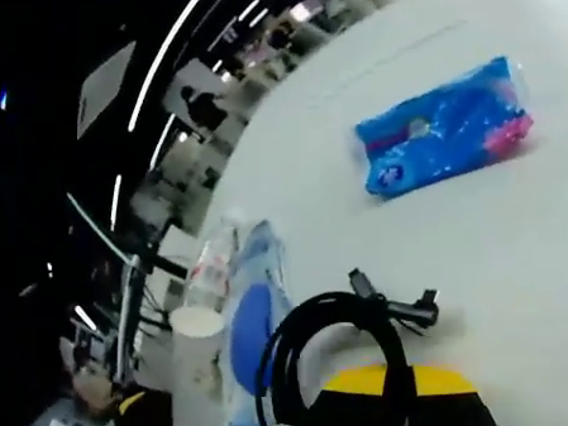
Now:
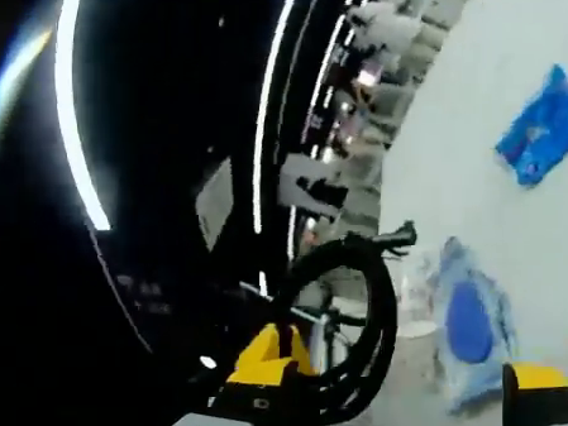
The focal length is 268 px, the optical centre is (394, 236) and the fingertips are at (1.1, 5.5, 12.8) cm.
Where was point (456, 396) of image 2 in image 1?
[230, 422]
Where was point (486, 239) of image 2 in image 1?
[300, 243]
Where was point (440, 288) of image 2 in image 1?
[237, 280]
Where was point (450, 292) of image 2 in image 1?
[245, 289]
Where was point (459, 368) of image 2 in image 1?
[236, 388]
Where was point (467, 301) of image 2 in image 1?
[257, 309]
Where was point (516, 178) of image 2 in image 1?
[366, 180]
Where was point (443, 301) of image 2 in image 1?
[236, 296]
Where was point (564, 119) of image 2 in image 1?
[476, 128]
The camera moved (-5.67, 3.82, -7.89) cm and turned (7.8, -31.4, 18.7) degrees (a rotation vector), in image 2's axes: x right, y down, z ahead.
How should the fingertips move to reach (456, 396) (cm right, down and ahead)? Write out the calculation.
Match in image 1: (230, 422)
Lens distortion: too large to triangulate
Estimated depth ≈ 25.8 cm
Right of the camera ≈ 7.0 cm
Down from the camera ≈ 18.1 cm
From the fingertips = (right, down, depth) - fingertips = (7.0, 18.1, 25.8) - (1.1, 5.5, 12.8) = (5.9, 12.6, 13.0) cm
Between the fingers? no
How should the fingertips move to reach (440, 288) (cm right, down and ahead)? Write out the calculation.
Match in image 1: (237, 280)
Lens distortion: too large to triangulate
Estimated depth ≈ 37.3 cm
Right of the camera ≈ 6.7 cm
Down from the camera ≈ 7.5 cm
From the fingertips = (right, down, depth) - fingertips = (6.7, 7.5, 37.3) - (1.1, 5.5, 12.8) = (5.6, 2.0, 24.5) cm
Between the fingers? no
